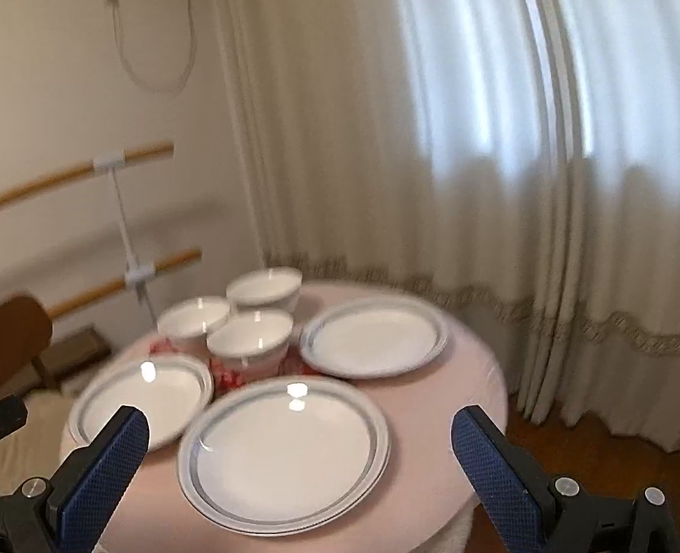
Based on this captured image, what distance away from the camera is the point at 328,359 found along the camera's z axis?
485 mm

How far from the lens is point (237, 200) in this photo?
78.96 inches

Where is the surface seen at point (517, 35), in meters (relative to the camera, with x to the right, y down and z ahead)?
(0.561, -0.737, 0.851)

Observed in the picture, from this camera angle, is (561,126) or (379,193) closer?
(561,126)

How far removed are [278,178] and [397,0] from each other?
99.9 cm

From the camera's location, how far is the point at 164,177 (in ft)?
5.488

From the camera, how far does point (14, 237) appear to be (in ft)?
3.515

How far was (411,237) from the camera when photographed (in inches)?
54.96

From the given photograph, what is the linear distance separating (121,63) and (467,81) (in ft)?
5.398

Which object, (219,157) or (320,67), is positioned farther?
(219,157)

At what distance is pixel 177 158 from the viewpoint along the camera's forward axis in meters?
1.721

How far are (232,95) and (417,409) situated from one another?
2.105m

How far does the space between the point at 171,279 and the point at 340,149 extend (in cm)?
104.1

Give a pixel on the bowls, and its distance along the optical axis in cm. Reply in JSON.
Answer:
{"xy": [249, 337], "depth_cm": 50.7}

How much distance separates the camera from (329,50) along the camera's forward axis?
1.371m

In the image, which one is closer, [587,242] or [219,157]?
[587,242]

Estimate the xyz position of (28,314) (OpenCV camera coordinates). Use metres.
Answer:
(-0.857, 0.088, 0.745)

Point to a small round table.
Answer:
[460,483]

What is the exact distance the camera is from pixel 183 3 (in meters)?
1.637
